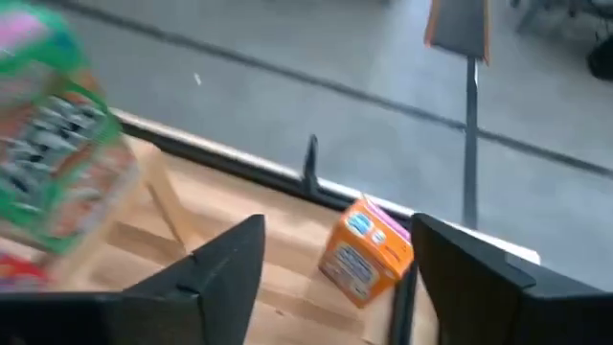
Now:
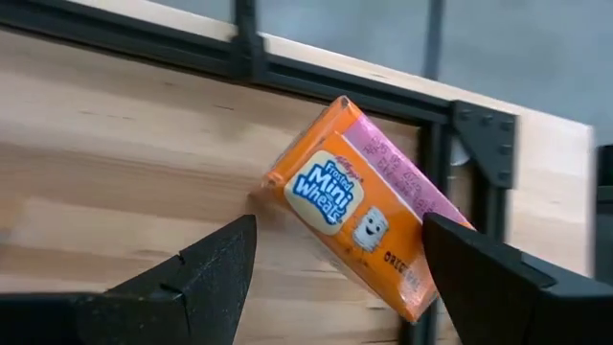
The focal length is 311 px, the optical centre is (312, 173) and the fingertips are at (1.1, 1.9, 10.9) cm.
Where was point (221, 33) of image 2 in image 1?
[298, 176]
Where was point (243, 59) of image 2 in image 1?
[306, 186]
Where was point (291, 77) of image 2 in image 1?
[329, 196]
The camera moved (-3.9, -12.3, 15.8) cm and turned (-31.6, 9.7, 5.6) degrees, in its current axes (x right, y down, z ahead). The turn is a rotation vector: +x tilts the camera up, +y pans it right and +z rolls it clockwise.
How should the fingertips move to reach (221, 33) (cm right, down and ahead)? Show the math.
Match in image 1: (298, 176)
Lens distortion: small
Corrected for the turn = (298, 176) rotated by (31.6, -9.7, -5.6) degrees = (227, -12)
Shift in y = -12 - 33 = -45 px
Pixels from centre = -12 - 173 = -185 px
Depth = (focal length × move down - pixels from centre × move ahead) / shift = (311 × (-12.3) - (-185) × 15.8) / (-45) = (-3825.3 - (-2923)) / (-45) = -902.3 / (-45) = 20.1 cm
Right of the camera = (x - centre x) × depth / focal length = (221 - 312) × 20.1 / 311 = -5.9 cm
Down from the camera = (y - centre y) × depth / focal length = (33 - 173) × 20.1 / 311 = -9.0 cm
Offset = (right, down, depth) - fingertips = (-5.9, -9.0, 20.1) - (1.1, 1.9, 10.9) = (-7.0, -10.9, 9.2) cm
Between the fingers? no
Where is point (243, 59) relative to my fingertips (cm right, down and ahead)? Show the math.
Match in image 1: (306, 186)
Lens distortion: small
Corrected for the turn = (306, 186) rotated by (31.6, -9.7, -5.6) degrees = (238, 1)
Shift in y = 1 - 59 = -58 px
Pixels from centre = 1 - 173 = -172 px
Depth = (focal length × move down - pixels from centre × move ahead) / shift = (311 × (-12.3) - (-172) × 15.8) / (-58) = (-3825.3 - (-2717.6)) / (-58) = -1107.7 / (-58) = 19.1 cm
Right of the camera = (x - centre x) × depth / focal length = (243 - 312) × 19.1 / 311 = -4.2 cm
Down from the camera = (y - centre y) × depth / focal length = (59 - 173) × 19.1 / 311 = -7.0 cm
Offset = (right, down, depth) - fingertips = (-4.2, -7.0, 19.1) - (1.1, 1.9, 10.9) = (-5.3, -8.9, 8.2) cm
Between the fingers? no
